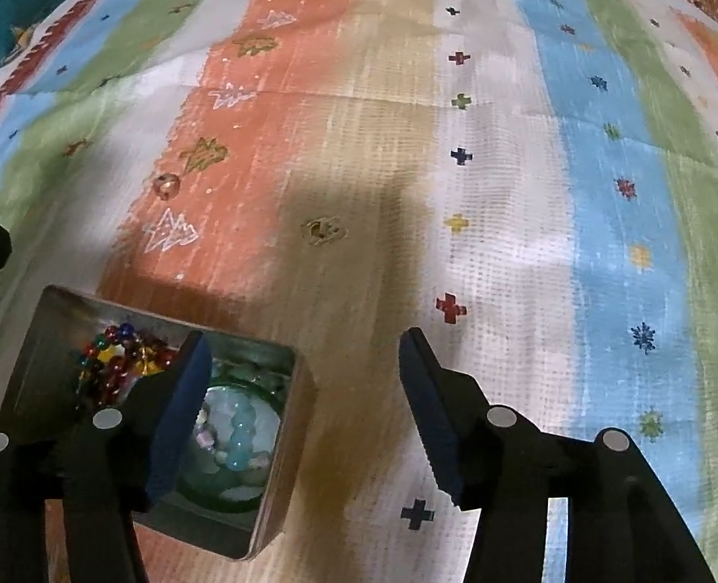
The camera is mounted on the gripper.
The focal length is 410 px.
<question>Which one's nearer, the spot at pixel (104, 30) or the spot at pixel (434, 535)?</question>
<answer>the spot at pixel (434, 535)</answer>
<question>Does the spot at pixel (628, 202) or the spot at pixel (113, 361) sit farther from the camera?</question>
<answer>the spot at pixel (628, 202)</answer>
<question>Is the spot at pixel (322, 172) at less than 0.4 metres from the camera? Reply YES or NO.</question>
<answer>YES</answer>
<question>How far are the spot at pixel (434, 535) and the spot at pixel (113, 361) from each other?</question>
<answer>around 0.200 metres</answer>
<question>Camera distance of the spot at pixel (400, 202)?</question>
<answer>around 0.257 metres</answer>
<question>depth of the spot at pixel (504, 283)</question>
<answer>around 0.237 metres</answer>
